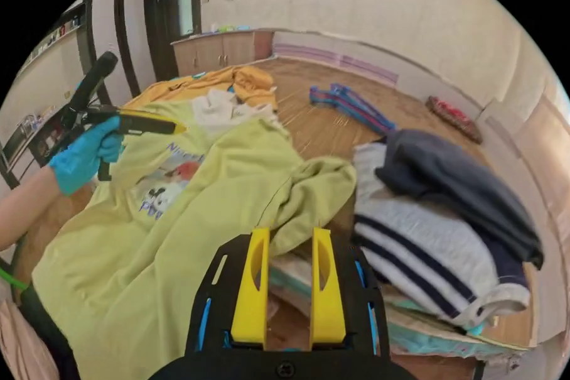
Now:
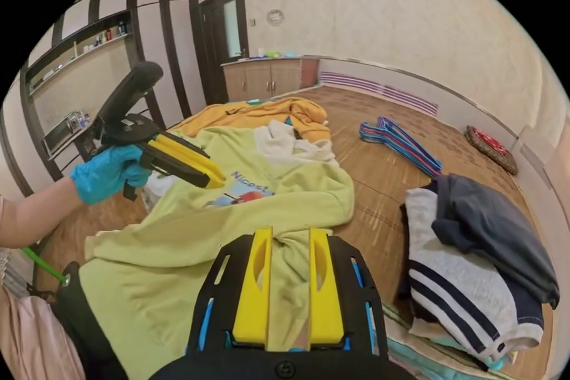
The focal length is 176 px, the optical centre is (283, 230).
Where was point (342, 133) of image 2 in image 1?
[290, 99]
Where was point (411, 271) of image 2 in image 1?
[357, 226]
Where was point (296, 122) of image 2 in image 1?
[239, 89]
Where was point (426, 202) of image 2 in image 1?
[374, 155]
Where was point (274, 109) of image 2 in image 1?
[216, 79]
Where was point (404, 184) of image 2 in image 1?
[355, 144]
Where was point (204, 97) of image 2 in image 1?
[155, 77]
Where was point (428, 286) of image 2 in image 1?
[376, 240]
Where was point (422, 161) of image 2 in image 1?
[376, 122]
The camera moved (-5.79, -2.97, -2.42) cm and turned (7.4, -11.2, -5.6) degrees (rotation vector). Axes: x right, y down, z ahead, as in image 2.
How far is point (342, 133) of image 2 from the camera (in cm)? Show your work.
Same point in image 1: (290, 99)
Lens distortion: too large to triangulate
Estimated depth ~ 73.8 cm
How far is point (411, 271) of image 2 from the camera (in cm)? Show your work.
Same point in image 1: (357, 226)
Lens distortion: too large to triangulate
Estimated depth ~ 22.6 cm
